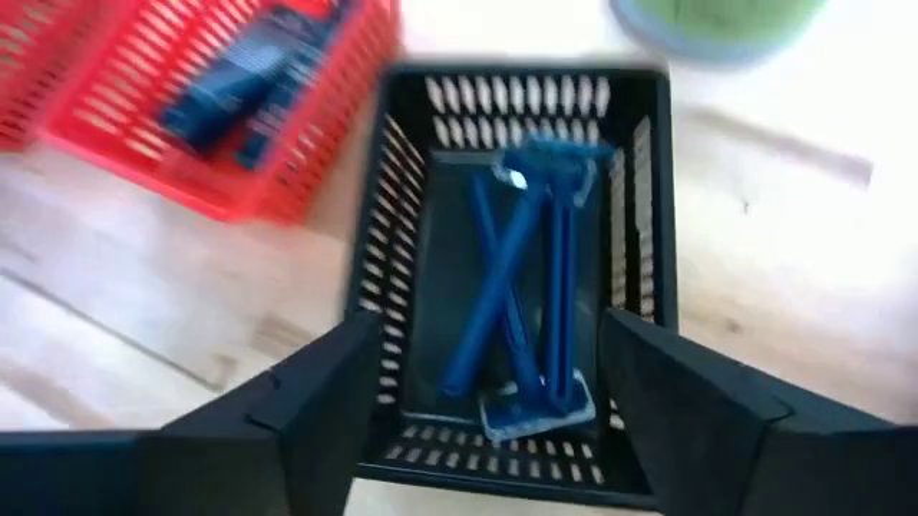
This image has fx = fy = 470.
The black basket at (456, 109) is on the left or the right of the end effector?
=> The black basket at (456, 109)? left.
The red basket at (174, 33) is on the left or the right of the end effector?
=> The red basket at (174, 33)? left.
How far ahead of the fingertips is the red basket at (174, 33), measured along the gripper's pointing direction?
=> About 16 centimeters along the axis.
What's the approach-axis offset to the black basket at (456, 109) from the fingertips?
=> 12 centimeters more.
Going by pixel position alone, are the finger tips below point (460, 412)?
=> No.
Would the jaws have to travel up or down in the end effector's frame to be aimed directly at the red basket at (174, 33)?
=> Shift up.
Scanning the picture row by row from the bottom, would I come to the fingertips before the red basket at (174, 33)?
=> Yes.
